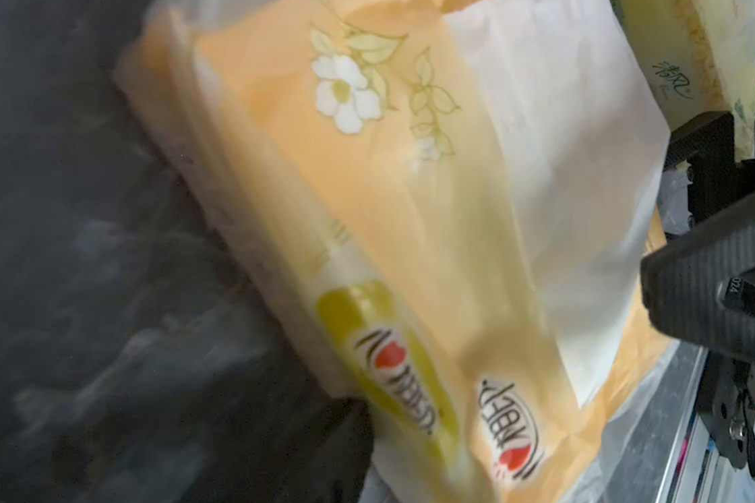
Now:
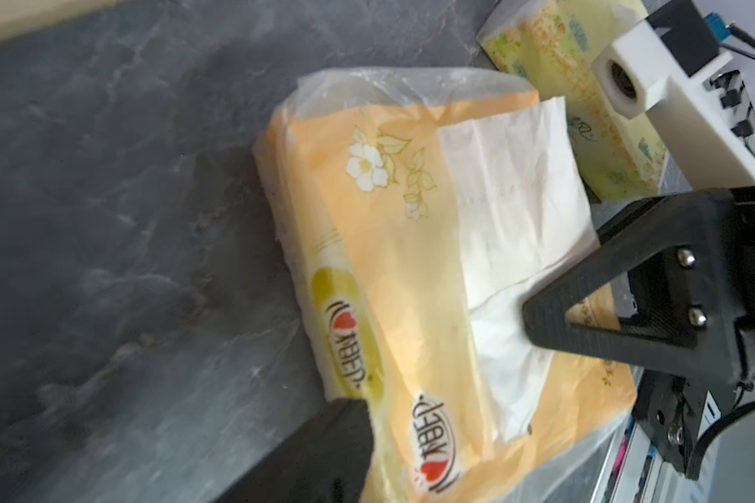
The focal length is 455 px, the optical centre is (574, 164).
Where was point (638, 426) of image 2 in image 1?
[699, 418]
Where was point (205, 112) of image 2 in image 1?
hidden
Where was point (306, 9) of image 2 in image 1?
out of view
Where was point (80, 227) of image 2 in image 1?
[74, 158]
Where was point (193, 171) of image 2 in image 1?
hidden
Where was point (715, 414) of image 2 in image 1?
out of view
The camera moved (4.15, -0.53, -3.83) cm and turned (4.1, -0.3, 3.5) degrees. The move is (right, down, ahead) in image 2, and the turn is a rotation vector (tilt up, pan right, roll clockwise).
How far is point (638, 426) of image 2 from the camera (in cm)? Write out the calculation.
In image 1: (699, 418)
Lens distortion: small, but non-square pixels can throw off triangulation
Depth by eye ≈ 29.1 cm
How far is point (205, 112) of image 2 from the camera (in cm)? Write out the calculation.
In image 1: hidden, so can't triangulate
Depth by eye ≈ 14.0 cm
